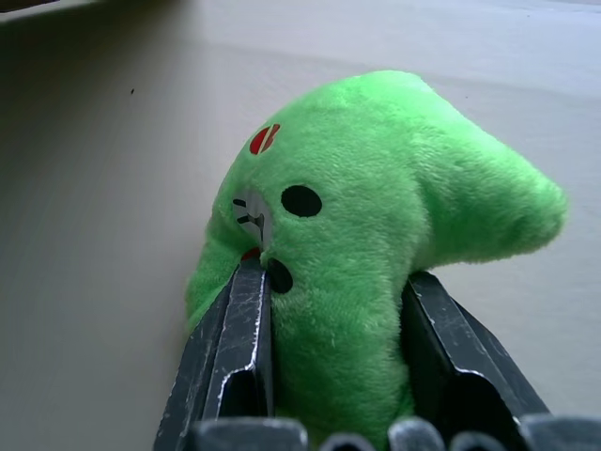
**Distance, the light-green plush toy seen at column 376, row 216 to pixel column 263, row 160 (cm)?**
3.3 cm.

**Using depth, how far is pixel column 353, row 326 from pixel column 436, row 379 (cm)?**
1.7 cm.

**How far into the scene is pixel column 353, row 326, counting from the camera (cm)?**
7.0 cm.

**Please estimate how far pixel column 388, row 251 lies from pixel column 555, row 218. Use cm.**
3.8 cm.

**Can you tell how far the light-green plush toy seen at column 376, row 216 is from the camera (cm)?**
7.3 cm.

